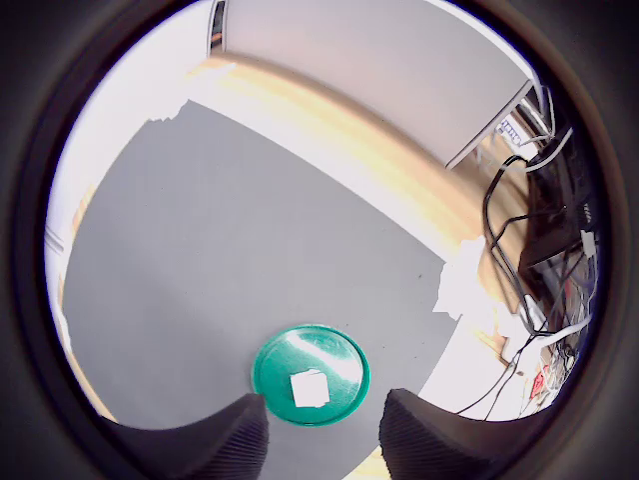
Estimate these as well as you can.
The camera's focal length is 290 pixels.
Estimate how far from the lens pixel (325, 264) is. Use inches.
8.3
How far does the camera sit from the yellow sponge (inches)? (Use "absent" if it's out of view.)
absent
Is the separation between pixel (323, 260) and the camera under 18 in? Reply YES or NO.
YES
